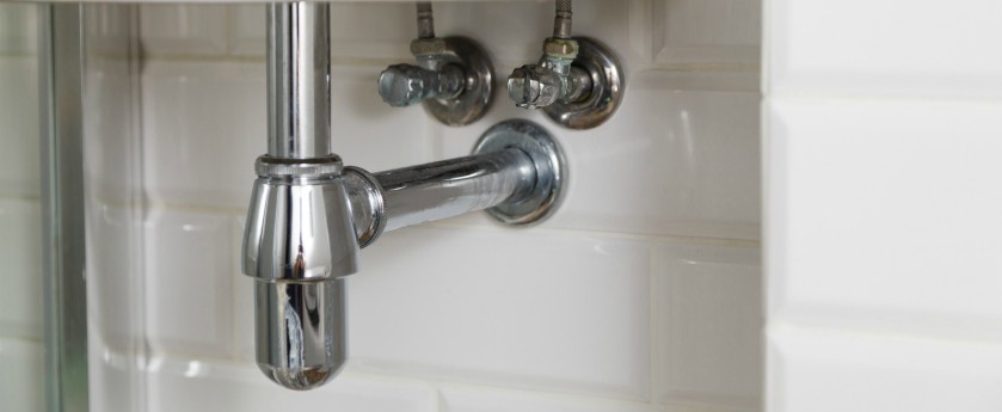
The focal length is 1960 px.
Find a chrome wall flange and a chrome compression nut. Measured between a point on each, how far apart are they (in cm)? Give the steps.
Chrome wall flange: at (541, 163), depth ≈ 127.7 cm
Chrome compression nut: at (299, 166), depth ≈ 106.8 cm
Offset in the image plane ≈ 13.6 cm
Depth offset = 127.7 - 106.8 = 20.9 cm
Distance = sqrt(offset in the image plane^2 + depth offset^2) = sqrt(13.6^2 + 20.9^2) = 24.9 cm
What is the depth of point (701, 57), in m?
1.228
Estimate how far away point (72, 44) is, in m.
1.372
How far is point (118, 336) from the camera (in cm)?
143.9
